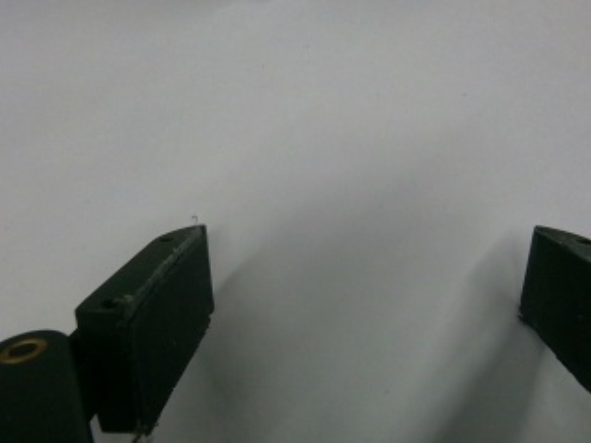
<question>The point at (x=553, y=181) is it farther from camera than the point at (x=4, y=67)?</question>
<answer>No</answer>
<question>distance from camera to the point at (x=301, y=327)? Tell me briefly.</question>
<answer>Looks like 10.9 cm.</answer>
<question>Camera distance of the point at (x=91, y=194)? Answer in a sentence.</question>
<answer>It's about 13.4 cm away.</answer>
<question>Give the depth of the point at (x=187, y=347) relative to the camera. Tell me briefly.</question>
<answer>8.5 cm.</answer>
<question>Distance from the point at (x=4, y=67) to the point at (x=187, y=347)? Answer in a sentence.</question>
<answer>My estimate is 14.7 cm.</answer>
